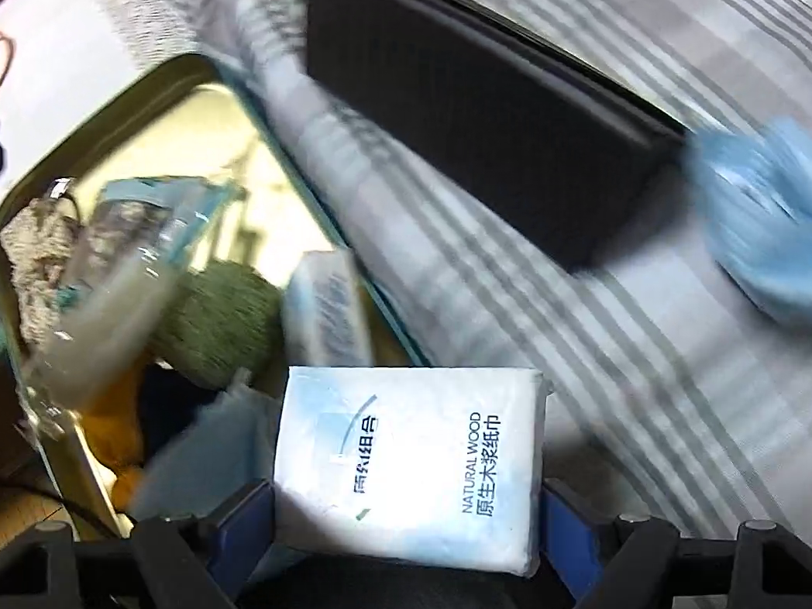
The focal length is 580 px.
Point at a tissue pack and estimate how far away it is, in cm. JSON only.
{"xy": [412, 466], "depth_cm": 12.5}
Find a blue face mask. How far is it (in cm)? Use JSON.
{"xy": [786, 228], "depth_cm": 13.5}
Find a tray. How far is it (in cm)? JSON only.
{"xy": [184, 119], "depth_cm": 33.5}
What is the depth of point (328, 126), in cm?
24.6
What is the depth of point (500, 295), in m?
0.214
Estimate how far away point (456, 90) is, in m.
0.190
